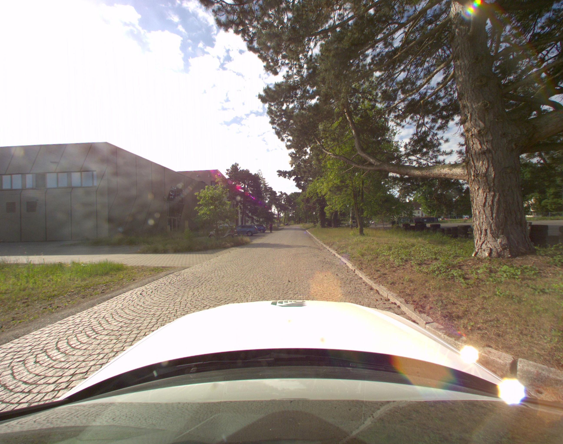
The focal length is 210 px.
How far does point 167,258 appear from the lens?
10080mm

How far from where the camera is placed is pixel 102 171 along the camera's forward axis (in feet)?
70.6

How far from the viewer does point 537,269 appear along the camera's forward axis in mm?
3993

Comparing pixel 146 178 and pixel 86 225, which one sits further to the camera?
pixel 146 178

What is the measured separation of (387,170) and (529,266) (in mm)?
6031

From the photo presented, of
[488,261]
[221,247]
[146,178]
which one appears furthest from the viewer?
[146,178]

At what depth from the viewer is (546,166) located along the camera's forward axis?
724 centimetres

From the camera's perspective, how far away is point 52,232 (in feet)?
71.3

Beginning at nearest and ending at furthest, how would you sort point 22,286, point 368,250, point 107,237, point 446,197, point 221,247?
point 22,286 → point 368,250 → point 446,197 → point 221,247 → point 107,237

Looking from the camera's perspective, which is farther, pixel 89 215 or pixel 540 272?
pixel 89 215

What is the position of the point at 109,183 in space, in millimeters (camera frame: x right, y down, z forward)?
(-18191, -3847, 21807)

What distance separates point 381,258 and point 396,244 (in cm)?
319

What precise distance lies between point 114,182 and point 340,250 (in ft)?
80.6

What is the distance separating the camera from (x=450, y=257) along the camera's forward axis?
5.25 m

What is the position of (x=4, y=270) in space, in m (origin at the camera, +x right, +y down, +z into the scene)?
(-9.32, 1.63, 6.99)

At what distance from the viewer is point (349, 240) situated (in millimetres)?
13049

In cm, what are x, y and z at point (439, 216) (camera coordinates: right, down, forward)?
(901, -26, 1236)

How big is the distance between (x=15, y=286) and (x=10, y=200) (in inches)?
1085

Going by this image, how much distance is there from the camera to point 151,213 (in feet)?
91.5

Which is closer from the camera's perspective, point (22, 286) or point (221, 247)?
point (22, 286)

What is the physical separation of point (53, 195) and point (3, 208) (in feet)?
19.0

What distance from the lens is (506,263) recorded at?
4418 mm

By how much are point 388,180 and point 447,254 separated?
1065 cm
